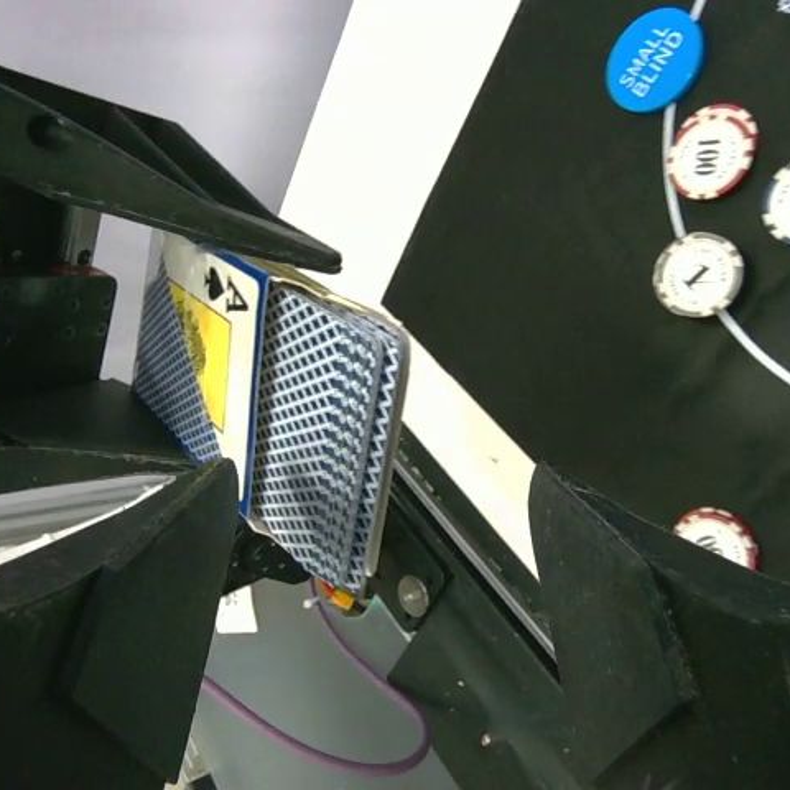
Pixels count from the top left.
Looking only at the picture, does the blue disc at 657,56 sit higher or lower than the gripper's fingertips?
Higher
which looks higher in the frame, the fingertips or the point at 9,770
The fingertips
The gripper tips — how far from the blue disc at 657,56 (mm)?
Approximately 296 millimetres
